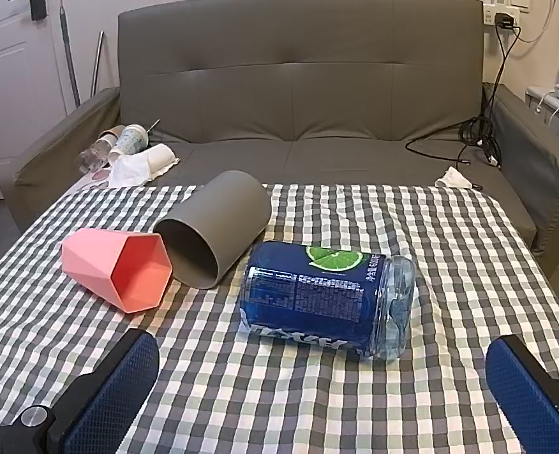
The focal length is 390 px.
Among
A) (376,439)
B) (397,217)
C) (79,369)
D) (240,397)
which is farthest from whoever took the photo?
(397,217)

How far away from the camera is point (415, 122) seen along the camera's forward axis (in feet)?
3.577

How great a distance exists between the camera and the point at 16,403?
0.751ft

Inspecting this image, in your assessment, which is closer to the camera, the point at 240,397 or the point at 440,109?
the point at 240,397

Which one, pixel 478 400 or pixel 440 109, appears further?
pixel 440 109

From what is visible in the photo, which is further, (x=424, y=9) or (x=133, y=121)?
(x=133, y=121)

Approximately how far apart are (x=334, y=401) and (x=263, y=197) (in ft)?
0.653

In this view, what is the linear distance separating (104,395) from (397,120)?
114.4cm

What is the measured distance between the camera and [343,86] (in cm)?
108.5

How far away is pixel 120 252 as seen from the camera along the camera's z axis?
289 mm

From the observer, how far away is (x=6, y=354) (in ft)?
0.884

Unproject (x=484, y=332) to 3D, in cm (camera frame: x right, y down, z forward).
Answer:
(15.3, 8.2, 26.3)

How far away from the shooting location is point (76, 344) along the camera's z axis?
0.283 m

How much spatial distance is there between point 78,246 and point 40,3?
140.6 centimetres

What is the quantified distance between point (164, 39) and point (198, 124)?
299 millimetres

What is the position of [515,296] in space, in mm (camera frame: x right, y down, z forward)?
(198, 61, 287)

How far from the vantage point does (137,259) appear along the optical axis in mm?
309

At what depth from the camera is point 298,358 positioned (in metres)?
0.264

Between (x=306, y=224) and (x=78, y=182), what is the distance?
0.874 m

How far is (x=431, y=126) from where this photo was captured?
108.6cm

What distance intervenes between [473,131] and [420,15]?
0.383m

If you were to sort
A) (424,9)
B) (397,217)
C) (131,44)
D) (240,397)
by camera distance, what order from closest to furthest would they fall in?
(240,397), (397,217), (424,9), (131,44)

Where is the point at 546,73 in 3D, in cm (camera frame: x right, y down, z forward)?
(91.8, -54.4, 106.5)
